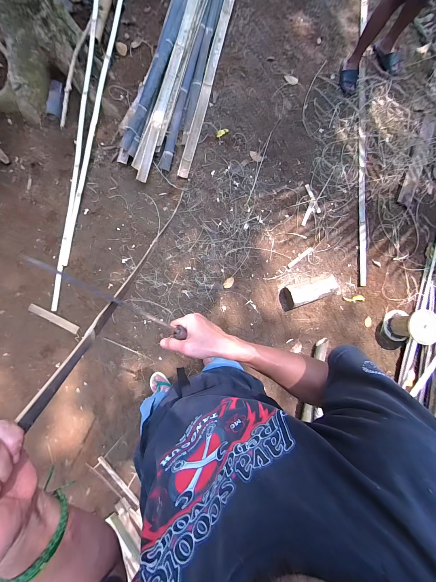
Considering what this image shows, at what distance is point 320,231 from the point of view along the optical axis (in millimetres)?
1576

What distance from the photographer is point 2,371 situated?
1.372 metres

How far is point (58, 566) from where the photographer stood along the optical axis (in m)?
0.254

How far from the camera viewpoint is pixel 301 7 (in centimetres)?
170.2

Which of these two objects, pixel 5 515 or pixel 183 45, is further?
pixel 183 45

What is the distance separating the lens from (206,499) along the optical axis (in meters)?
0.269

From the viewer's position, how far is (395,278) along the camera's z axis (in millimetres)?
1536

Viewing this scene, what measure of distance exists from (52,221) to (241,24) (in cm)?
183.0

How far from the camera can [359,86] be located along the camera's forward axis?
1.685m

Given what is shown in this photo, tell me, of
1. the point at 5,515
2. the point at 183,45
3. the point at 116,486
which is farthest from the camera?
the point at 183,45

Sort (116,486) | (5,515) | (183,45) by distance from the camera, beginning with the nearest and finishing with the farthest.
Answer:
(5,515)
(116,486)
(183,45)

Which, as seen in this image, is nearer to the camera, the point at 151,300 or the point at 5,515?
the point at 5,515

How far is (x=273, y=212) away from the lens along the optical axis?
1.562m

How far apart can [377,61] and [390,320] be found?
5.974 feet

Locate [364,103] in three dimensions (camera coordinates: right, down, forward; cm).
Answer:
(103.0, -132.0, 169.3)

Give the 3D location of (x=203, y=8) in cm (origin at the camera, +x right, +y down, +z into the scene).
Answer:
(-9.5, -182.5, 155.7)

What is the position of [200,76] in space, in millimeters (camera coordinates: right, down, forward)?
(-112, -1390, 1563)

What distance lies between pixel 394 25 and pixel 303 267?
168.8cm

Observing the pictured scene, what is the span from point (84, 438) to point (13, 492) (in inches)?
57.02

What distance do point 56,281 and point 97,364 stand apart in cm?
55.9

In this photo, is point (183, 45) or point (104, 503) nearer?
point (104, 503)

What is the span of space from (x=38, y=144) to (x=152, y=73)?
0.862 meters

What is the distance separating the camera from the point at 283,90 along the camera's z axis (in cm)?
163.0
